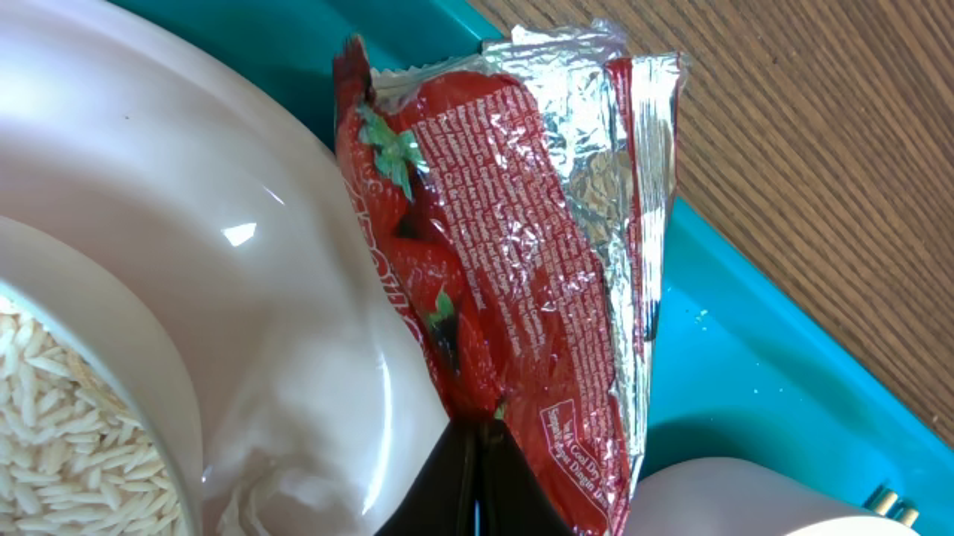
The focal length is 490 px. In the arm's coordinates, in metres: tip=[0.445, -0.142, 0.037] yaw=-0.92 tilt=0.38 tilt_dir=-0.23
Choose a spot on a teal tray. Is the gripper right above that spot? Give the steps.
Teal tray: at (766, 399)
Spot straight below the gripper: (443, 383)
Gap right in the picture: about 0.118 m
Gap up in the picture: about -0.027 m
Picture right, in the arm's axes = (cos(yaw), sin(yaw)) = (cos(-0.92), sin(-0.92)) = (0.606, -0.796)
Picture up, in the arm's axes = (-sin(yaw), cos(yaw)) = (0.796, 0.606)
Move = gap right * picture right + gap up * picture up = 0.118 * (0.606, -0.796) + (-0.027) * (0.796, 0.606) = (0.050, -0.110) m
Goal = tip + move = (0.445, -0.142) + (0.050, -0.110) = (0.495, -0.252) m
Distance to move = sqrt(0.050^2 + (-0.110)^2) = 0.121 m
Lined up (within 0.02 m)? 0.121 >= 0.02, so no
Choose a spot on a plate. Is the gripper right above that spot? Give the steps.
Plate: at (164, 170)
Spot straight below the gripper: (443, 383)
Gap right in the picture: about -0.057 m
Gap up in the picture: about 0.051 m
Picture right, in the arm's axes = (cos(yaw), sin(yaw)) = (cos(-0.92), sin(-0.92)) = (0.606, -0.796)
Picture up, in the arm's axes = (-sin(yaw), cos(yaw)) = (0.796, 0.606)
Move = gap right * picture right + gap up * picture up = -0.057 * (0.606, -0.796) + 0.051 * (0.796, 0.606) = (0.006, 0.076) m
Goal = tip + move = (0.445, -0.142) + (0.006, 0.076) = (0.451, -0.066) m
Distance to move = sqrt(0.006^2 + 0.076^2) = 0.076 m
Lined up (within 0.02 m)? 0.076 >= 0.02, so no
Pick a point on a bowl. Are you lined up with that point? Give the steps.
Bowl: at (57, 285)
Spot straight below the gripper: (443, 383)
Gap right in the picture: about -0.075 m
Gap up in the picture: about 0.030 m
Picture right, in the arm's axes = (cos(yaw), sin(yaw)) = (cos(-0.92), sin(-0.92)) = (0.606, -0.796)
Picture up, in the arm's axes = (-sin(yaw), cos(yaw)) = (0.796, 0.606)
Move = gap right * picture right + gap up * picture up = -0.075 * (0.606, -0.796) + 0.030 * (0.796, 0.606) = (-0.022, 0.078) m
Goal = tip + move = (0.445, -0.142) + (-0.022, 0.078) = (0.423, -0.064) m
Distance to move = sqrt((-0.022)^2 + 0.078^2) = 0.081 m
Lined up (within 0.02 m)? 0.081 >= 0.02, so no
